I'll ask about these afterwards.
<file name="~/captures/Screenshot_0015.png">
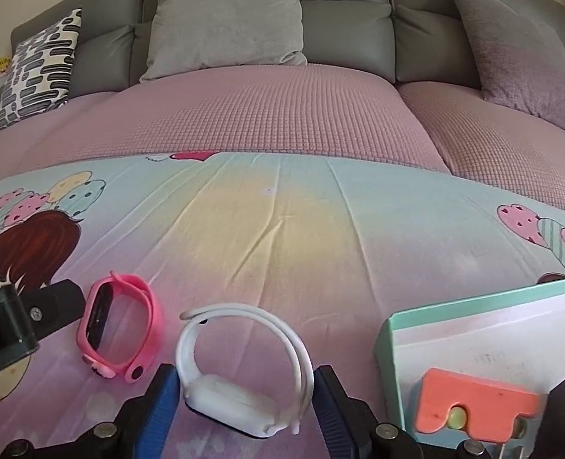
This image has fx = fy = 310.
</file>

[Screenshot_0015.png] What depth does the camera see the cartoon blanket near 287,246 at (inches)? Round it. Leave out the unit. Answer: 8
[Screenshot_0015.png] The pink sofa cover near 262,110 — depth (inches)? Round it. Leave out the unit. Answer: 16
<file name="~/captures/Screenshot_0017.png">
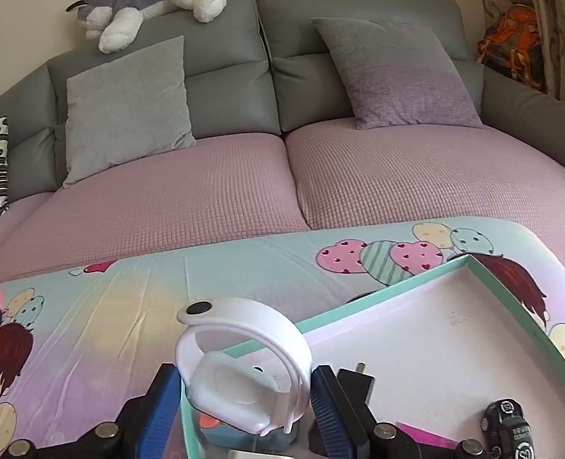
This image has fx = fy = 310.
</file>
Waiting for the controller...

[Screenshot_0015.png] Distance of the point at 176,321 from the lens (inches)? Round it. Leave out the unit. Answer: 6
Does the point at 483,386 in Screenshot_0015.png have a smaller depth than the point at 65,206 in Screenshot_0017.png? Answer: Yes.
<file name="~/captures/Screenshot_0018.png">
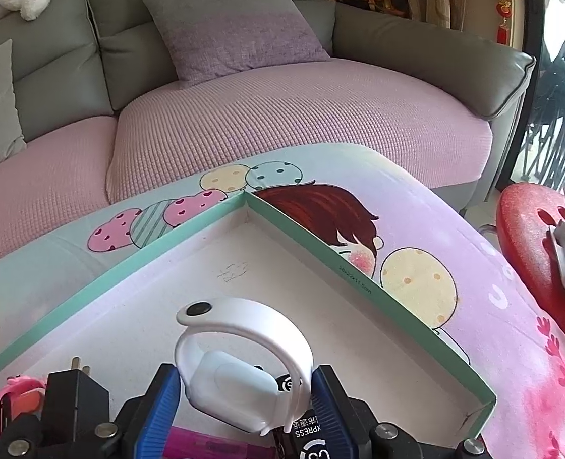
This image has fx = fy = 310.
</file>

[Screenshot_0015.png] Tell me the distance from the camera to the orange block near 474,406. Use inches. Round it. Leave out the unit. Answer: 4
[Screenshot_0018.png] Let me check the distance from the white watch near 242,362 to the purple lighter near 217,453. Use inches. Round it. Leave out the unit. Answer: 2
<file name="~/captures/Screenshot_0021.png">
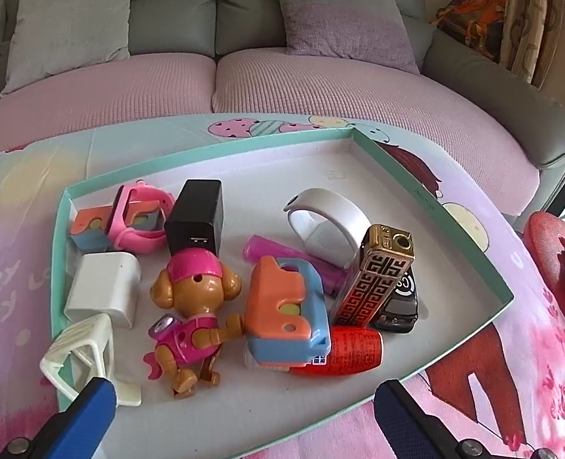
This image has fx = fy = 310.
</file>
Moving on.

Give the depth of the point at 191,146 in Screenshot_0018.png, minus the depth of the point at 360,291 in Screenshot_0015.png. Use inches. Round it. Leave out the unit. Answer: 10
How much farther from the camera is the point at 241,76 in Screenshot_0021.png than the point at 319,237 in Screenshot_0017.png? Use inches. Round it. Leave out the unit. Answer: 8
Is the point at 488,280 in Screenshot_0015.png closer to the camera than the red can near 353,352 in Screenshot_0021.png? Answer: No.
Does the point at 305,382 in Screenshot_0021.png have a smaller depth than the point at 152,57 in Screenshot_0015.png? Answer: Yes.
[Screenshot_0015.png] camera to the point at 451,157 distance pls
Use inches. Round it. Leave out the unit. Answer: 15
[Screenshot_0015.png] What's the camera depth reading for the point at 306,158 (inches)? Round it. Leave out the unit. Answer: 12
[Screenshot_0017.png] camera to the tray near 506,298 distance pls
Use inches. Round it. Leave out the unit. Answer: 9
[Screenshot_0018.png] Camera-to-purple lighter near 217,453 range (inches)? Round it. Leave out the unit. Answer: 5
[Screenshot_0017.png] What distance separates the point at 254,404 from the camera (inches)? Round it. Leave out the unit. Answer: 4
